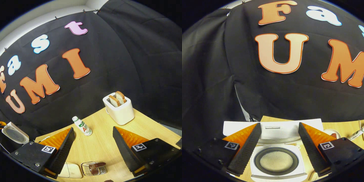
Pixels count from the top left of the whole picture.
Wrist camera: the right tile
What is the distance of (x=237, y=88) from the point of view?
75.4 centimetres

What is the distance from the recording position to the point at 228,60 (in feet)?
1.931

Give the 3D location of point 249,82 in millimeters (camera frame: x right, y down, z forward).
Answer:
(-212, -87, 715)

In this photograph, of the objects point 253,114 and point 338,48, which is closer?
point 338,48

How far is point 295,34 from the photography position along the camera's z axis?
346 millimetres

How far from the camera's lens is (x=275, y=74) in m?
0.558

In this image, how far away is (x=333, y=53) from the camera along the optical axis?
0.319 metres

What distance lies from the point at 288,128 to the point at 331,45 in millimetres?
505

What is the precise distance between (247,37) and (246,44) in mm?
70

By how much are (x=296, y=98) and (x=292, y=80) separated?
6.71 inches

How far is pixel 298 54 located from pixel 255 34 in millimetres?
348

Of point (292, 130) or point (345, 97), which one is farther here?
point (345, 97)

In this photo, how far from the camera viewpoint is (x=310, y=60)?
0.411 m

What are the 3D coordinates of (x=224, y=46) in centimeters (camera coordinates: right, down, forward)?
(-42.5, -42.6, 49.7)

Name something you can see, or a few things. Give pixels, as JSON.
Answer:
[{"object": "open white rice cooker", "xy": [278, 162]}]

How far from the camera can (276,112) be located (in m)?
0.785

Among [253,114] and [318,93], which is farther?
[253,114]
